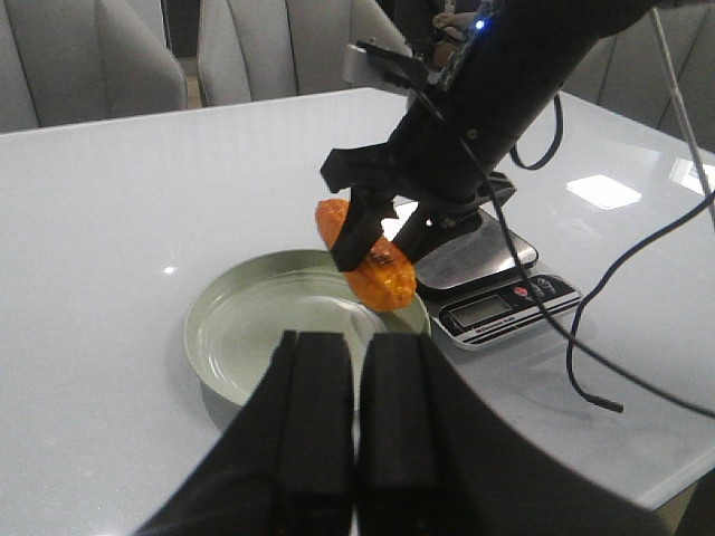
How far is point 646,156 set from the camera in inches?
32.52

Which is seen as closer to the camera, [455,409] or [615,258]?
[455,409]

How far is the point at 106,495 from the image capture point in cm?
34.5

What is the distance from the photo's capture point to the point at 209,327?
449 millimetres

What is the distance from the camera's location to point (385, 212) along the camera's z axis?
368 millimetres

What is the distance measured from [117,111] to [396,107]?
53.8 centimetres

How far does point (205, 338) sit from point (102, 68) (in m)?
0.80

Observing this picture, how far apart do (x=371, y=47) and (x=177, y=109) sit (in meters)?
0.80

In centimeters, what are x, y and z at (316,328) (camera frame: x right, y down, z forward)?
(-3.6, 7.4, 47.0)

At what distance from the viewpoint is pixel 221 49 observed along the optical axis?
1.10 meters

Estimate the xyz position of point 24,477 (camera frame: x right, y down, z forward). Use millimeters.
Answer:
(-214, 150, 353)

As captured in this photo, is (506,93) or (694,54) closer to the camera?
(506,93)

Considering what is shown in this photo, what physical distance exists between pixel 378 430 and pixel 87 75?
1.13 m

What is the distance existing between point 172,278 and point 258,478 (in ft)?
1.60

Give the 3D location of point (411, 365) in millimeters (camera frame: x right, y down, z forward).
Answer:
(10, 23, 101)

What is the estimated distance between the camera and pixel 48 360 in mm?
435

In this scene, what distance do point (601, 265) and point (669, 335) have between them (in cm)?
10.8

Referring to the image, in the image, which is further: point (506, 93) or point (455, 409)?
point (506, 93)

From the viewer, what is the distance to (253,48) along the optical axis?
46.24 inches

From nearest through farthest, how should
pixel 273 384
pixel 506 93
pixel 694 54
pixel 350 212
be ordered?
pixel 273 384 → pixel 506 93 → pixel 350 212 → pixel 694 54

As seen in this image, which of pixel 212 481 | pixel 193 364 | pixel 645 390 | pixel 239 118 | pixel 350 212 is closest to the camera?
pixel 212 481

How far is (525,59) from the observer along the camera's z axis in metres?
0.30

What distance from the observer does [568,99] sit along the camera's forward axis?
1026 millimetres
